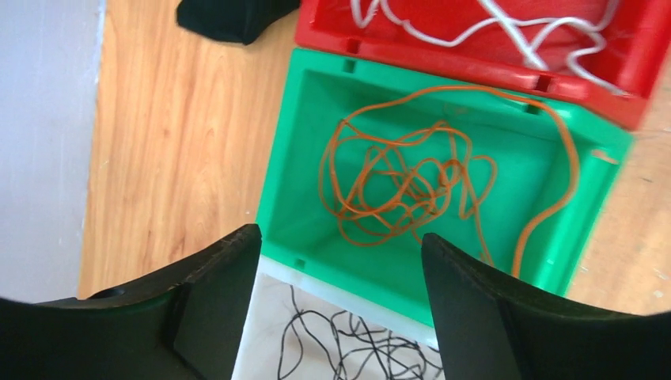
<question>Should the camera pan right to bring the red bin located at x=475, y=66 to the centre of the shot?
[A] no [B] yes</question>
<answer>B</answer>
<question>To push the red bin located at x=475, y=66 aside, should the gripper travel along the right or left part of the frame?
[A] right [B] left</question>
<answer>A</answer>
